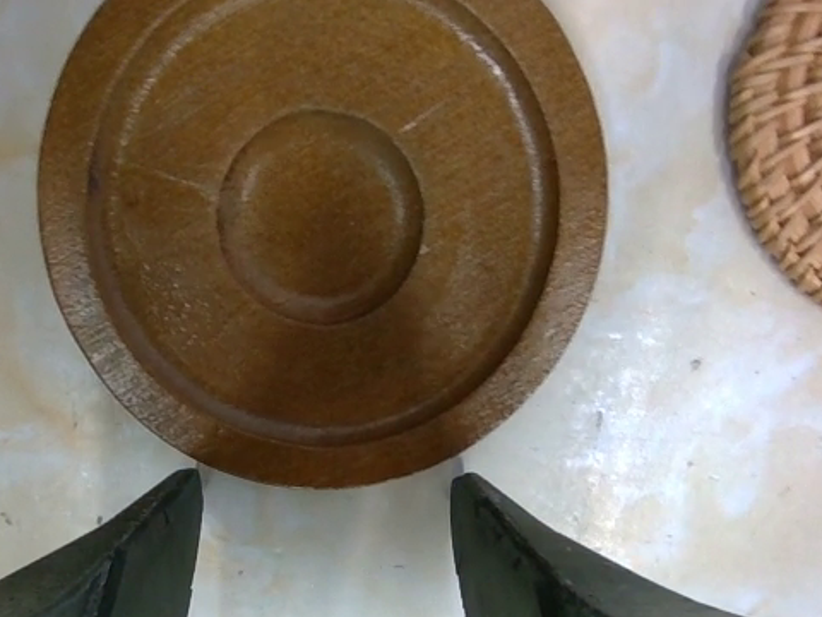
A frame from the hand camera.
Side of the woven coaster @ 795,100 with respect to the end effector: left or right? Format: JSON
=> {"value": "right"}
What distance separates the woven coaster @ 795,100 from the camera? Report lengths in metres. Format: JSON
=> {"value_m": 0.125}
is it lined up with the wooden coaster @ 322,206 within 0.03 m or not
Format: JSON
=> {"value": false}
